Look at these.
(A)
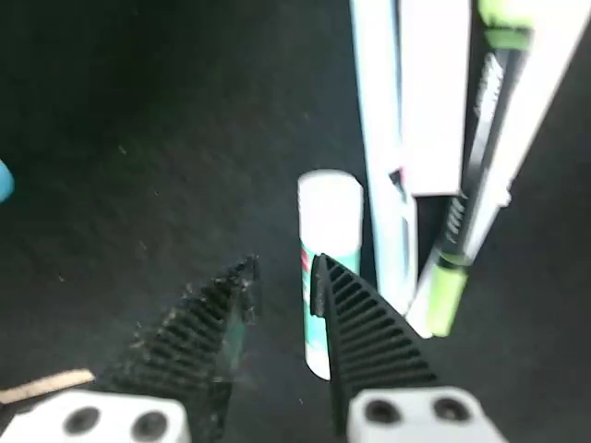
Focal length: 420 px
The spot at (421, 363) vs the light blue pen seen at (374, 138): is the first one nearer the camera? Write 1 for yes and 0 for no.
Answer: 1
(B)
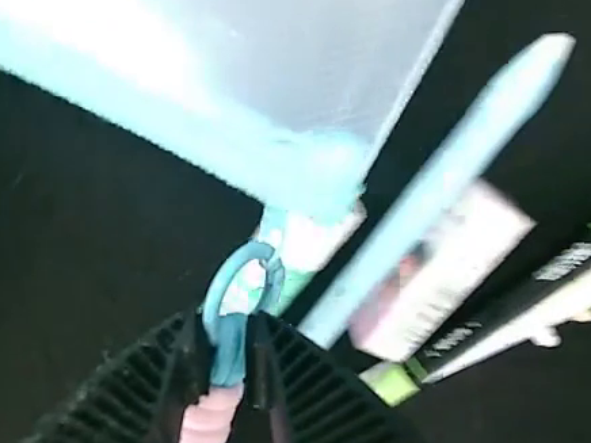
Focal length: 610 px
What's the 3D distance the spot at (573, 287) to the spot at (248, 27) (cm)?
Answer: 12.2 centimeters
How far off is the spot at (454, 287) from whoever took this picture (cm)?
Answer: 19.2 centimeters
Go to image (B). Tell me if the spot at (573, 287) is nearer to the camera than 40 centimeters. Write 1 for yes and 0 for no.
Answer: 1
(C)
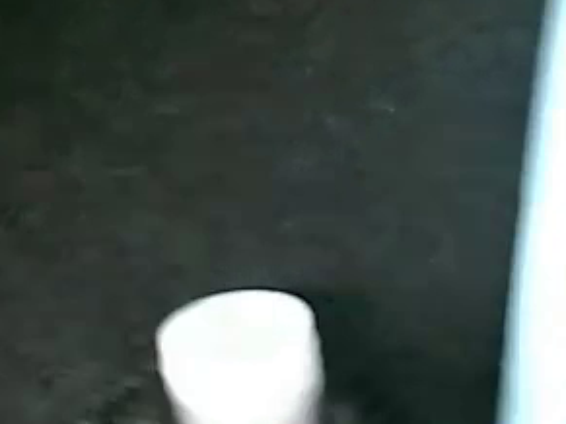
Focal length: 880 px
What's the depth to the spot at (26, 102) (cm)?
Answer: 11.6 centimeters
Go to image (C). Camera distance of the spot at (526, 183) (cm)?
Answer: 12.0 centimeters
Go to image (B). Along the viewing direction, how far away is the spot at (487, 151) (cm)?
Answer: 17.9 centimeters
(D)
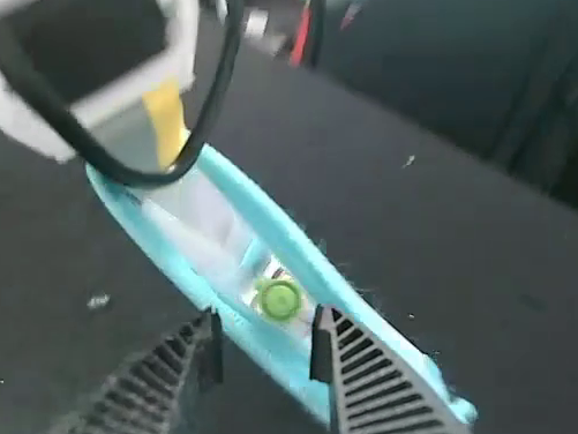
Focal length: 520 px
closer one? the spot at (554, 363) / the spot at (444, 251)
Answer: the spot at (554, 363)
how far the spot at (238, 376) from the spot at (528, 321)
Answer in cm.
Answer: 19.4 centimeters
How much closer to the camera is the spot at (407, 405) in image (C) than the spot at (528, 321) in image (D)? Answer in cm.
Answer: 23.0 centimeters
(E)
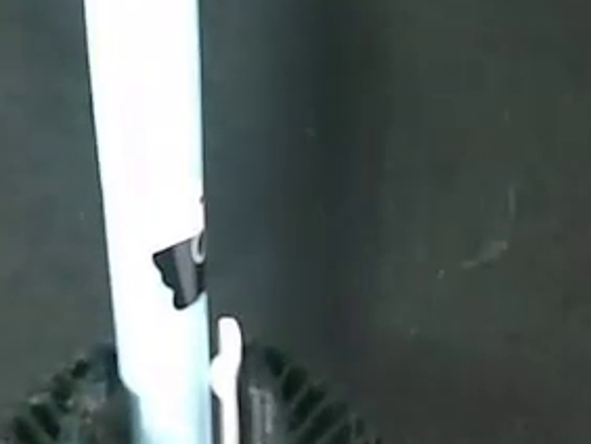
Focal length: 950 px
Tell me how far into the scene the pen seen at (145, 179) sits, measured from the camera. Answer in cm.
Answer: 11.2 centimeters
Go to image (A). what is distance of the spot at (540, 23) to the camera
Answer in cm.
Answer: 12.2 centimeters
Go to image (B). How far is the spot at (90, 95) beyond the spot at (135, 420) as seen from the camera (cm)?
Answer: 8.2 centimeters
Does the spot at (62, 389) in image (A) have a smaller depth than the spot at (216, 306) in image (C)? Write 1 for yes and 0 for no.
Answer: 0
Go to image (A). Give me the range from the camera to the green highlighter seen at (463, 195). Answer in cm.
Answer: 14.6 centimeters
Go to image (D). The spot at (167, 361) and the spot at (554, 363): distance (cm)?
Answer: 29.7 centimeters
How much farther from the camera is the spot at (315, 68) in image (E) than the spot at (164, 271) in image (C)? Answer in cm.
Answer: 2.2 centimeters
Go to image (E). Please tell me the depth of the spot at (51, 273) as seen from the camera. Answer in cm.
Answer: 15.1 centimeters
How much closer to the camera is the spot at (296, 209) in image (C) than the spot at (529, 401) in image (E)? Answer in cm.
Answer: 5.0 centimeters
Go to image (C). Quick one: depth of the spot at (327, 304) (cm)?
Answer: 12.7 centimeters
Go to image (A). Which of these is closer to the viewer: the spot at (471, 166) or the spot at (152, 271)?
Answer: the spot at (471, 166)
